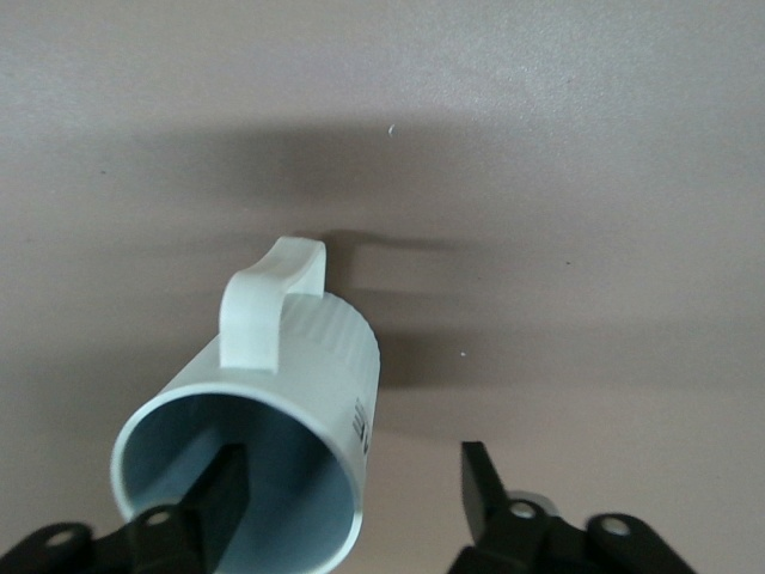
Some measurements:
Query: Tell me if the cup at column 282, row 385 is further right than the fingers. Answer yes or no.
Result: no
